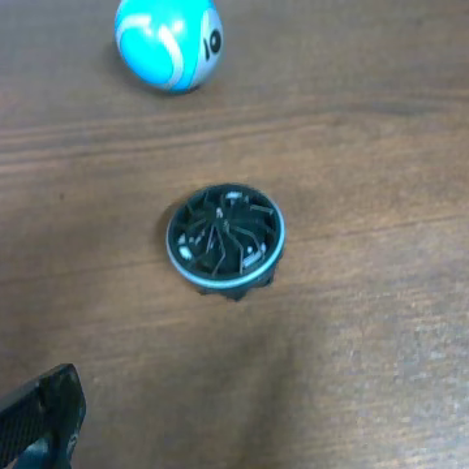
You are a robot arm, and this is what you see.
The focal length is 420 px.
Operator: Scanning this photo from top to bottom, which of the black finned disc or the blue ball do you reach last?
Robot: the black finned disc
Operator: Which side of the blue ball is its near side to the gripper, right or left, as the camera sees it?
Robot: right
